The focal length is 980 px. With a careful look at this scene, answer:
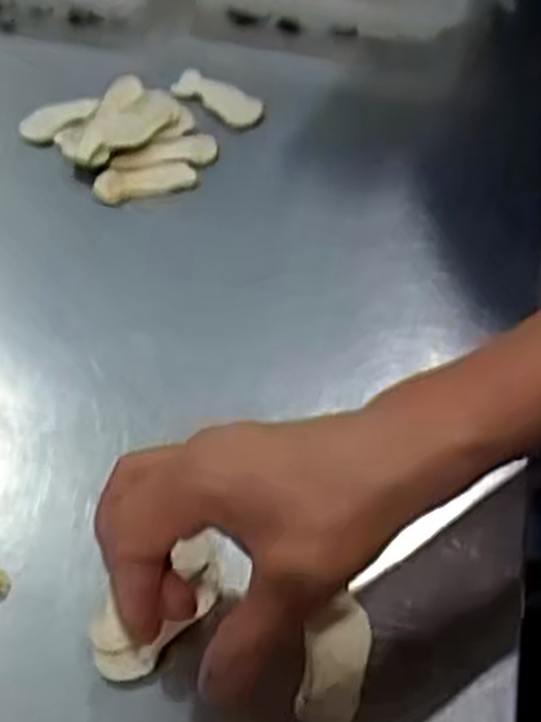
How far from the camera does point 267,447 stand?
0.329 metres

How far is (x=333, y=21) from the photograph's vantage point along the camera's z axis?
68.6cm

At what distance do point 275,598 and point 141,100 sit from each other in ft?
1.256

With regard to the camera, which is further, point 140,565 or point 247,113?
point 247,113

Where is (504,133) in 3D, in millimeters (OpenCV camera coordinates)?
(172, -166, 740)

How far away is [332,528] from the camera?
0.314 meters

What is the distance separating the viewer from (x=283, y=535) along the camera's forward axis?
314mm

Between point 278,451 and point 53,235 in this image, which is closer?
point 278,451

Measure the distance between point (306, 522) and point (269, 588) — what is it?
2.5 centimetres

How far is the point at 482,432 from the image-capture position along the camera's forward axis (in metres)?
0.333

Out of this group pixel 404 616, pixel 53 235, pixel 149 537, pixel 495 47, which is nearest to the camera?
pixel 149 537

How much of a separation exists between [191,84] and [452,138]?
203 mm

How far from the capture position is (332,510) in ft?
1.032

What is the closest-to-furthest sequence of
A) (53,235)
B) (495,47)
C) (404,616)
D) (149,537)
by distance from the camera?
(149,537) → (404,616) → (53,235) → (495,47)

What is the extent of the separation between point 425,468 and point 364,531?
0.029 meters

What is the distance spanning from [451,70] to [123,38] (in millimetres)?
228

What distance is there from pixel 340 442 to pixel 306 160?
0.322 m

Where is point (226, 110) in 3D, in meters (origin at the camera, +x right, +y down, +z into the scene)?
(-0.027, -0.155, 0.629)

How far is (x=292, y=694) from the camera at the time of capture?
1.224 ft

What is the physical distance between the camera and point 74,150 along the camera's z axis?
588mm

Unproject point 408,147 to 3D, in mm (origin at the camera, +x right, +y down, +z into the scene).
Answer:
(100, -153, 729)

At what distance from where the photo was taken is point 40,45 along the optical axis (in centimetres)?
69.6

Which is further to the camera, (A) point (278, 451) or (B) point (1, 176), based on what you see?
(B) point (1, 176)
